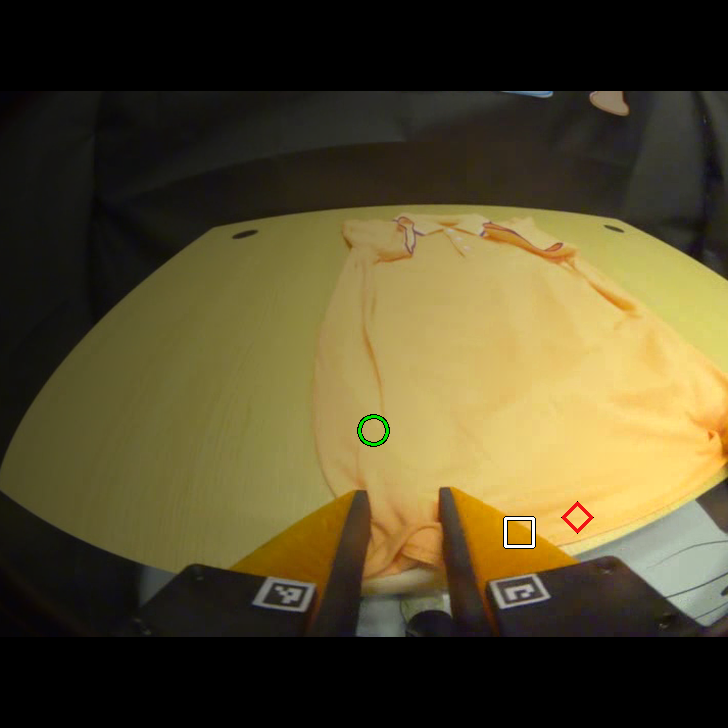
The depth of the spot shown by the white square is 9.5 centimetres.
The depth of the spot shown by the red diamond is 13.2 centimetres.
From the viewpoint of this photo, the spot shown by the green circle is 19.9 centimetres away.
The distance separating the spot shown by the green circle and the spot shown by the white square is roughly 11.7 centimetres.
